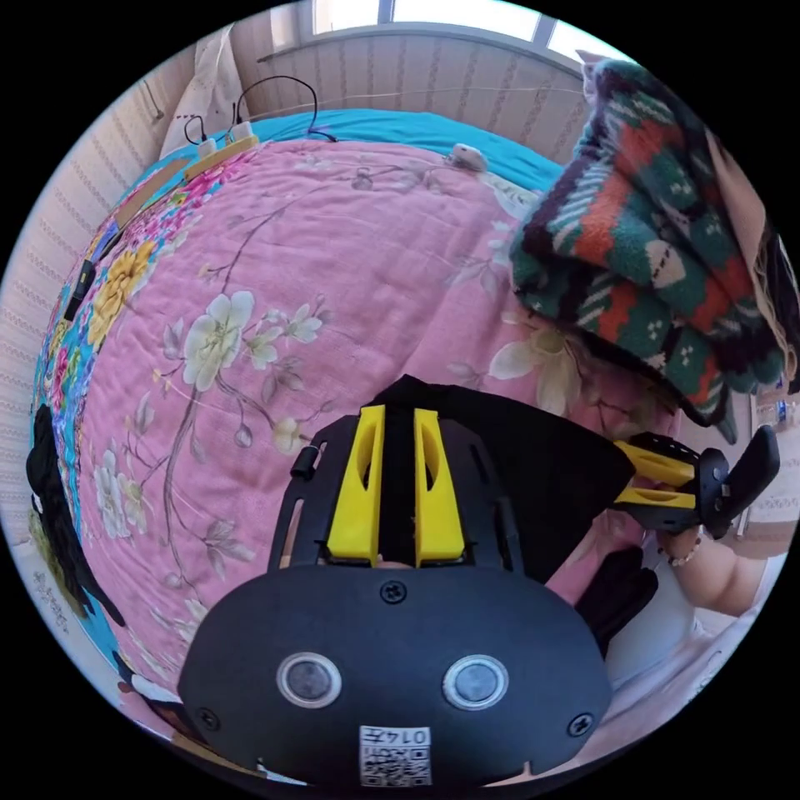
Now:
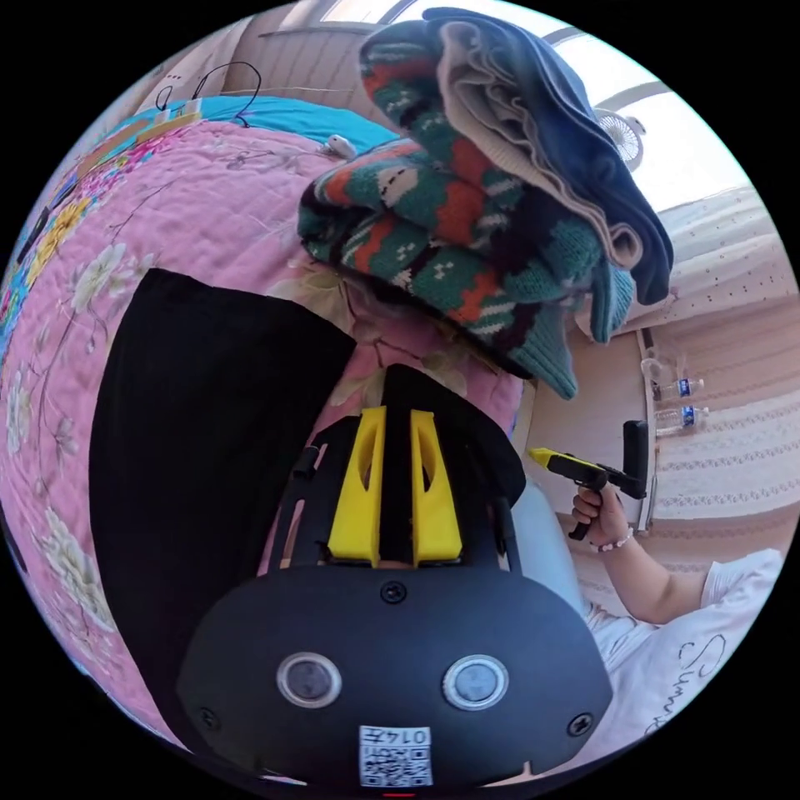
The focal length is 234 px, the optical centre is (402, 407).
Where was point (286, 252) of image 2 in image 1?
[496, 302]
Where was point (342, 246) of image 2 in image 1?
[578, 306]
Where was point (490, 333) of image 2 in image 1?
[709, 412]
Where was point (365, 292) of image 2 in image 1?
[583, 348]
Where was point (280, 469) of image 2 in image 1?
[543, 553]
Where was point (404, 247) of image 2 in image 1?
[653, 323]
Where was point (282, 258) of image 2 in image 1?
[495, 312]
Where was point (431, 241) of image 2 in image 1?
[673, 320]
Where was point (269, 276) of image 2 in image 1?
[491, 337]
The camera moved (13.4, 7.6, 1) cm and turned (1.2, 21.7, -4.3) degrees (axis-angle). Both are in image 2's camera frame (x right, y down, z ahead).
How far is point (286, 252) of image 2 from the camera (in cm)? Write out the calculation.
Match in image 1: (496, 302)
Lens distortion: too large to triangulate
Depth ≈ 19.3 cm
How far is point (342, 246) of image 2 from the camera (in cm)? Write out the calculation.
Match in image 1: (578, 306)
Lens distortion: too large to triangulate
Depth ≈ 17.9 cm
